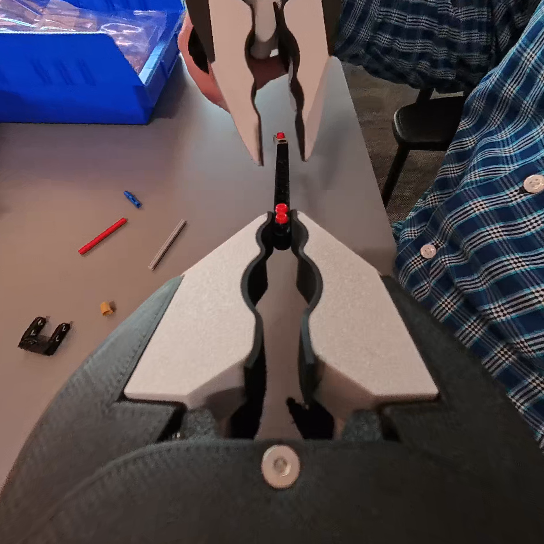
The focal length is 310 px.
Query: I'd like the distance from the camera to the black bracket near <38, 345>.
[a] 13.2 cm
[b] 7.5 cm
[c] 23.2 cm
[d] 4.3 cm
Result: c
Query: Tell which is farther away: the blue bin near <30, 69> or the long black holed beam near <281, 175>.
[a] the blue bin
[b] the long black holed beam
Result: a
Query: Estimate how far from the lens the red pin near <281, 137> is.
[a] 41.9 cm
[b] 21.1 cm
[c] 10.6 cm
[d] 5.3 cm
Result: b
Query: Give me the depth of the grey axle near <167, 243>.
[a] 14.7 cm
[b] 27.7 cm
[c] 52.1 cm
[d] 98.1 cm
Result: b
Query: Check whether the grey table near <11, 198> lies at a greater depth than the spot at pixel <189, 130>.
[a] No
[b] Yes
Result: a
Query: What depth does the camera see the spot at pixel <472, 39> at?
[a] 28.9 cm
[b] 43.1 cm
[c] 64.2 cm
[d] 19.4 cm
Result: a
